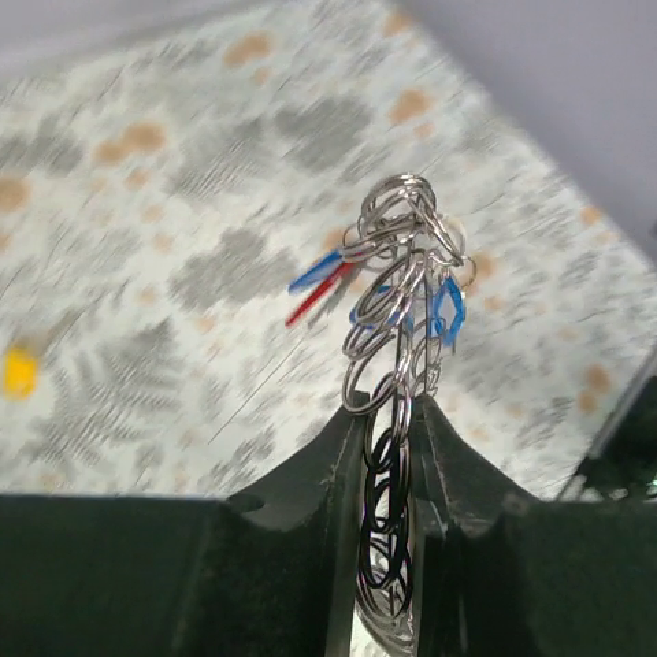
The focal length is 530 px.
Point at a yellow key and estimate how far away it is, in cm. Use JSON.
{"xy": [21, 366], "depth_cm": 44.0}
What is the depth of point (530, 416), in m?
0.612
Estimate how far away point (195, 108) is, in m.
0.608
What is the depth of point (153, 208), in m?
0.540
